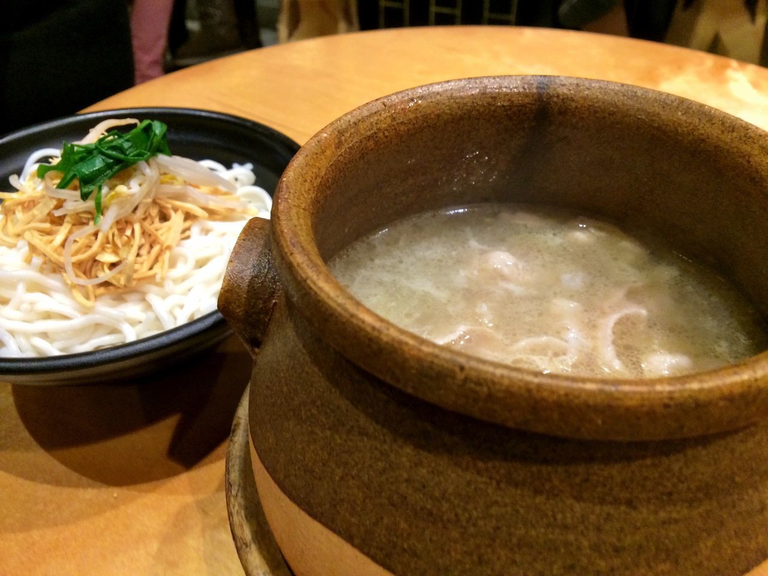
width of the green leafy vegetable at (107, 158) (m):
0.04
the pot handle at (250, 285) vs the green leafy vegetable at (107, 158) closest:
pot handle
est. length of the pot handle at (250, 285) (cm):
4
